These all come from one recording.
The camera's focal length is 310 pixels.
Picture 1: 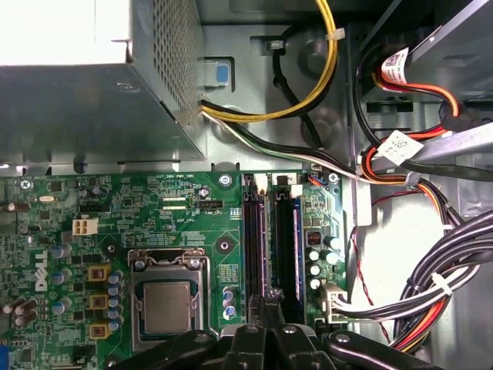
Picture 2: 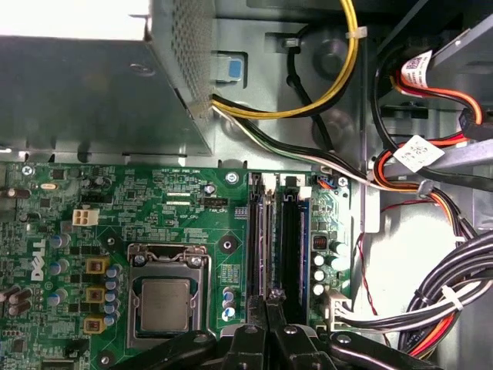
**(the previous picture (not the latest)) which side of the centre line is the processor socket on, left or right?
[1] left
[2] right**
1

